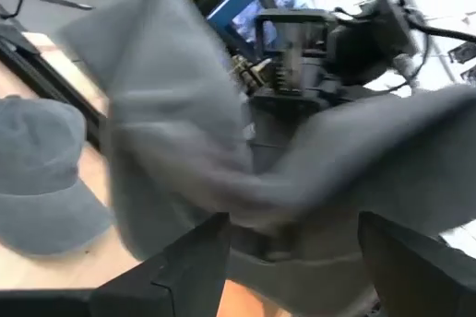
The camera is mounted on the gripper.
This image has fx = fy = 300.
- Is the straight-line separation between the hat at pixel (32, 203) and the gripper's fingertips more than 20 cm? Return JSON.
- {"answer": true}
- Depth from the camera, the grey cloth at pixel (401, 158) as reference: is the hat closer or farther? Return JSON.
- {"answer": "farther"}
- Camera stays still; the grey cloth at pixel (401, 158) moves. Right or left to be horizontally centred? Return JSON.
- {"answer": "left"}
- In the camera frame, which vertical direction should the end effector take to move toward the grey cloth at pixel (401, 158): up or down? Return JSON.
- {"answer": "up"}
